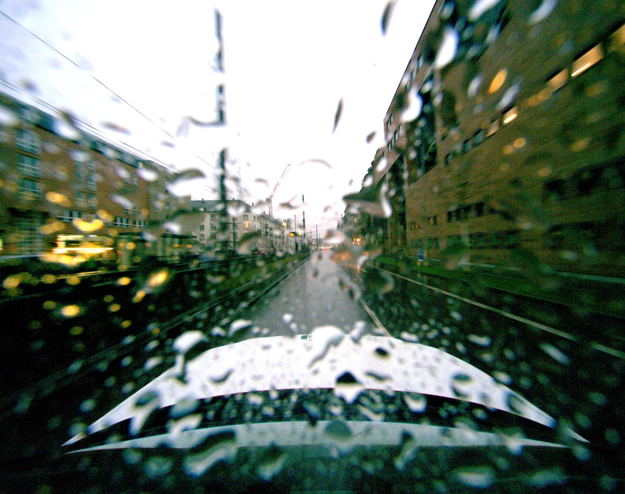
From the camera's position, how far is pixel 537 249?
35.1 ft

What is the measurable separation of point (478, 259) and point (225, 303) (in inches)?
616

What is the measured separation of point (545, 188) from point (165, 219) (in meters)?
58.0

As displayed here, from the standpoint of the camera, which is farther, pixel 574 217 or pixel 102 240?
pixel 102 240

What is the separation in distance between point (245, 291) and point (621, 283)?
39.9ft

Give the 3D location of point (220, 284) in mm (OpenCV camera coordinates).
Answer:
(-2360, 933, 5697)

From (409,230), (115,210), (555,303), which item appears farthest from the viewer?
(115,210)

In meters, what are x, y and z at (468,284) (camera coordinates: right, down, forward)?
(6.32, 1.58, 9.71)

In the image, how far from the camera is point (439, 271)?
13362 mm

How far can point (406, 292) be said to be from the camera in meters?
7.90

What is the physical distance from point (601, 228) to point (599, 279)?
1791 mm

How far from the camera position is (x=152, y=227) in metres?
45.9

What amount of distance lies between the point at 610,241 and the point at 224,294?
41.2ft

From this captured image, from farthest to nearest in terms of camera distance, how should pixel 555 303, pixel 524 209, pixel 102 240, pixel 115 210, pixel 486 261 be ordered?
pixel 115 210 → pixel 102 240 → pixel 486 261 → pixel 524 209 → pixel 555 303

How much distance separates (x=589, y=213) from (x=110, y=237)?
52.4 m

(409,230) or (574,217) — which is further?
(409,230)

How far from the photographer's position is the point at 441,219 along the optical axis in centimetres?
1964

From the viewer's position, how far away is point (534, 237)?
35.5ft

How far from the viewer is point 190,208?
5892 cm

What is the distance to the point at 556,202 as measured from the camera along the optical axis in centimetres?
973

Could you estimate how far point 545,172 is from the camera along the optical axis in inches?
401

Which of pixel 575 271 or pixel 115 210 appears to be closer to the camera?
pixel 575 271

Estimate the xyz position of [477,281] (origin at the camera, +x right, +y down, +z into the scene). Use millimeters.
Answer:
(6591, 1462, 9590)
